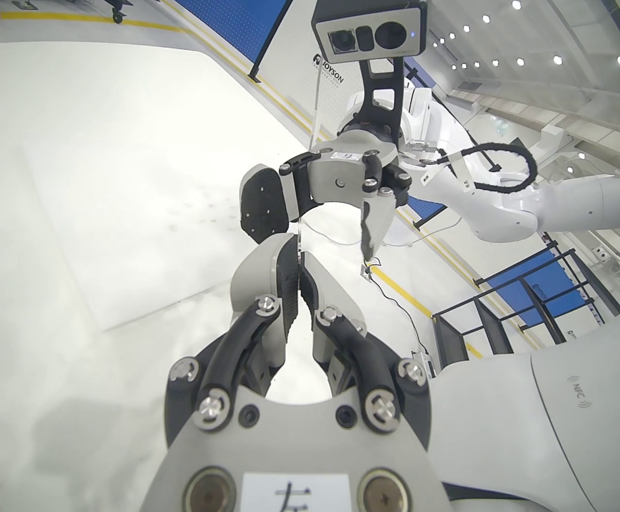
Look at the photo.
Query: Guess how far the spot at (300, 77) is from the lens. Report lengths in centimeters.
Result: 252.1 centimeters.
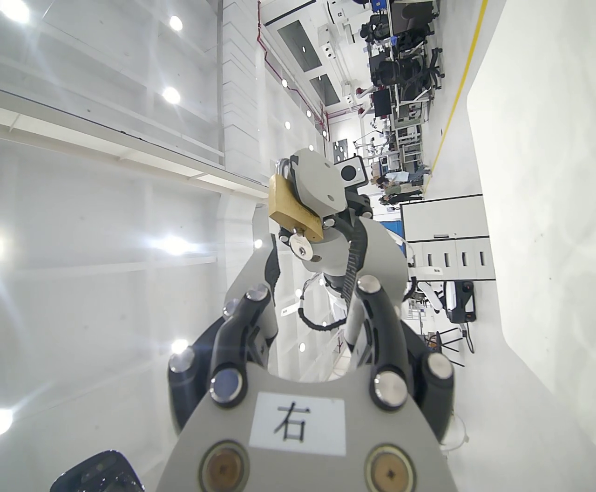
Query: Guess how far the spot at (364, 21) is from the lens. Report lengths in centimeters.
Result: 340.5 centimeters.
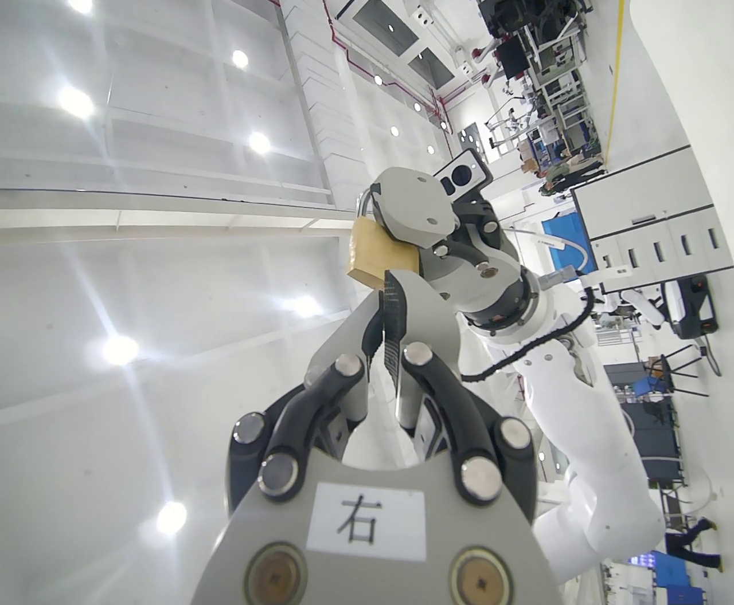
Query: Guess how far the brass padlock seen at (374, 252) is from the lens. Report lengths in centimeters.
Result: 14.9 centimeters.
